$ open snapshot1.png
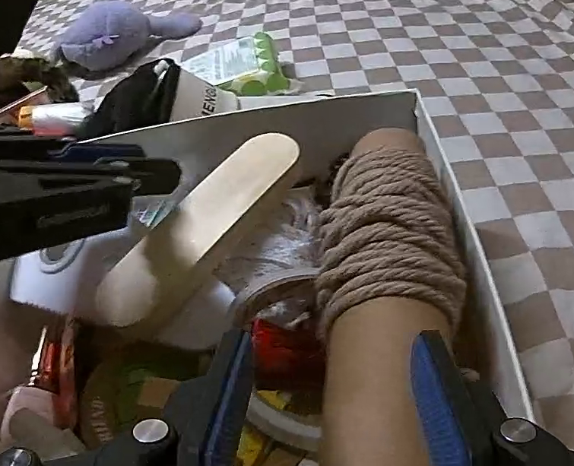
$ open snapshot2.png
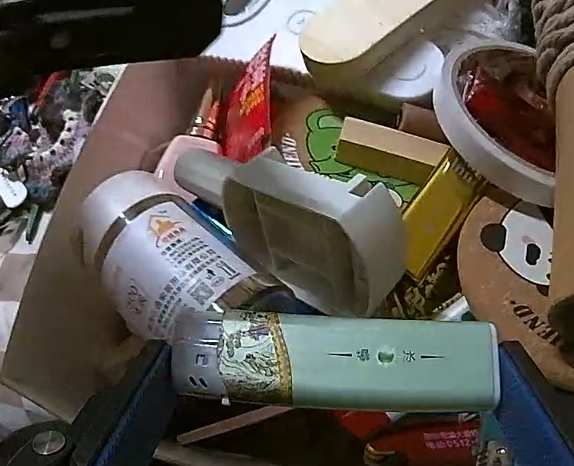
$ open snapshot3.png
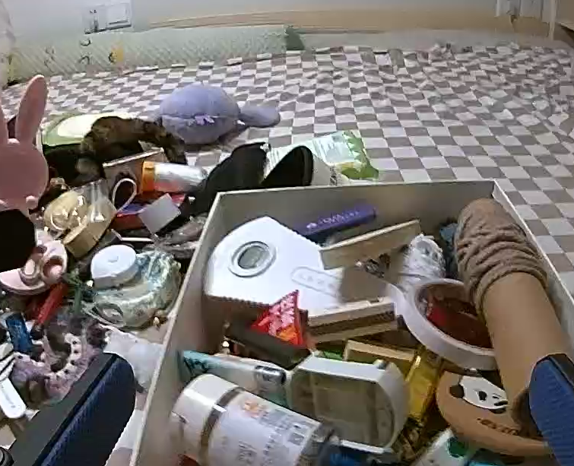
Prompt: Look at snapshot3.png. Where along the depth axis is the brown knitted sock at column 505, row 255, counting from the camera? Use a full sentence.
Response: The photo places the brown knitted sock at column 505, row 255 at a depth of 26.7 centimetres.

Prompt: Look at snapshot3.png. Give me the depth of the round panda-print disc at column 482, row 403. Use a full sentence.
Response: Seen from the camera, the round panda-print disc at column 482, row 403 lies at a depth of 22.5 centimetres.

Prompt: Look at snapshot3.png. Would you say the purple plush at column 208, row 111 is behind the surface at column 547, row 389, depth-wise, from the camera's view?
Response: yes

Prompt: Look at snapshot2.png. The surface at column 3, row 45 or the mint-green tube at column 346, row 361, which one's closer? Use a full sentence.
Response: Between the mint-green tube at column 346, row 361 and the surface at column 3, row 45, the one that comes first in depth is the surface at column 3, row 45.

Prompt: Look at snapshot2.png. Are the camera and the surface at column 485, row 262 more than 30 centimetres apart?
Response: no

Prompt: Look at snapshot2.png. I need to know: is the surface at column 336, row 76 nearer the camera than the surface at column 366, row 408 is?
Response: no

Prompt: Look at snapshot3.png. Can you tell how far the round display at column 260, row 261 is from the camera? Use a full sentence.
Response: The round display at column 260, row 261 has a depth from the camera of 35.1 centimetres.

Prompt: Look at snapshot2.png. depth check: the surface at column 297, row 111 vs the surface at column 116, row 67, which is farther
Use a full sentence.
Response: Of the surface at column 297, row 111 and the surface at column 116, row 67, the one with the larger depth is the surface at column 116, row 67.

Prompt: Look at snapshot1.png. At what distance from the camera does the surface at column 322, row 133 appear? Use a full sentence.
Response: Measured from the camera, the surface at column 322, row 133 is 28.4 centimetres away.

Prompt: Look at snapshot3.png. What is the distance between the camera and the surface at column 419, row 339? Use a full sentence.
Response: Along the camera's viewing axis, the surface at column 419, row 339 is 26.5 centimetres out.

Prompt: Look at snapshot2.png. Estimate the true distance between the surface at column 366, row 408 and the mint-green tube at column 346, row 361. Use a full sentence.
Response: distance from the surface at column 366, row 408 to the mint-green tube at column 346, row 361 is roughly 1.2 centimetres

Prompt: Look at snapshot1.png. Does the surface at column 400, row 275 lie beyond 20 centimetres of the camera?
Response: no

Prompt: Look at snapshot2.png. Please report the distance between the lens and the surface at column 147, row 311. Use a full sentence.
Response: In camera coordinates, the surface at column 147, row 311 has a depth of 14.0 centimetres.

